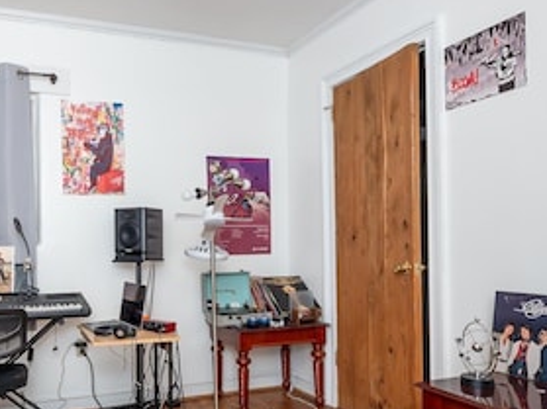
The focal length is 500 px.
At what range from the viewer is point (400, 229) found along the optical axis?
9.68ft

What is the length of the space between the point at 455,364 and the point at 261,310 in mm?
1316

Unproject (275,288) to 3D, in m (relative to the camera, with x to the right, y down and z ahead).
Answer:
(-0.02, 0.61, 3.61)

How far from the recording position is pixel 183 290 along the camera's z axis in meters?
3.57

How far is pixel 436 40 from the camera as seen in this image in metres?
2.86

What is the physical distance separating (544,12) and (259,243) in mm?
2241

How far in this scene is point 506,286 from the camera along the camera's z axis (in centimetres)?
250

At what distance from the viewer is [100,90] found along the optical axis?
335cm

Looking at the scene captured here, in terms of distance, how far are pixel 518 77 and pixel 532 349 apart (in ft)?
3.90

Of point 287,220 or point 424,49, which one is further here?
point 287,220

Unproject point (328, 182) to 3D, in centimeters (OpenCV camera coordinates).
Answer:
(34, -14, 365)

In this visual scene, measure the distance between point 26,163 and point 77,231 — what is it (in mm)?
561

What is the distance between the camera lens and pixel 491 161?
2.61 metres

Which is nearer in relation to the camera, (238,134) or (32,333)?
(32,333)

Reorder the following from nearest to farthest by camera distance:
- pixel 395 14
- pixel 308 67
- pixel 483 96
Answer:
pixel 483 96, pixel 395 14, pixel 308 67

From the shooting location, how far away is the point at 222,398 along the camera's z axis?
11.6 feet

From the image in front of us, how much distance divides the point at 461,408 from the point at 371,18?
232 centimetres

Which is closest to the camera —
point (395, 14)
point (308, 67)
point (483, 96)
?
point (483, 96)

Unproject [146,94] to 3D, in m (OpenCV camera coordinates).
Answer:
(-0.94, -0.78, 3.52)

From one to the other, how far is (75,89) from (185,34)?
92cm

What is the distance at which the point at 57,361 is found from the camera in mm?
3039

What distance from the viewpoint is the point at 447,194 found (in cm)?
280

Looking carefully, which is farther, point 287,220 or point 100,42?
point 287,220
